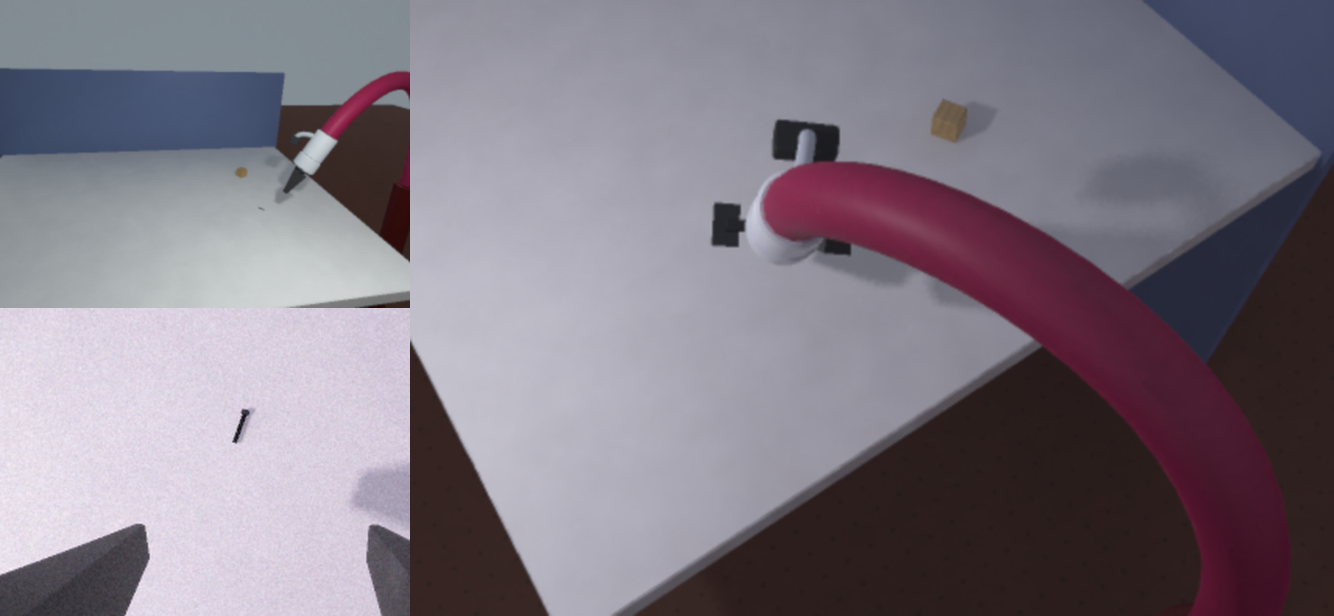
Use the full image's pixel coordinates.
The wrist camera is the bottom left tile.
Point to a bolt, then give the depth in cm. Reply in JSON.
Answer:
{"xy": [240, 424], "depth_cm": 21.7}

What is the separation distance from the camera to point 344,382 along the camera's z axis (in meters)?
0.202

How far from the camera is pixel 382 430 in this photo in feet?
0.622

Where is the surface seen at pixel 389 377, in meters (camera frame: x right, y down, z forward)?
(0.098, -0.045, 0.193)

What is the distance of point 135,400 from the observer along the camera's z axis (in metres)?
0.253

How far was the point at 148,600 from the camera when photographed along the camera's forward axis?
22.3cm

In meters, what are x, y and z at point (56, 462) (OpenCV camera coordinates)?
(-0.105, 0.002, 0.270)

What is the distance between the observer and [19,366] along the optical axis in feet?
1.015

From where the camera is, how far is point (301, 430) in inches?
8.14

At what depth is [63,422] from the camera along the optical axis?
0.274 meters

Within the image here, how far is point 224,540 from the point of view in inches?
8.36
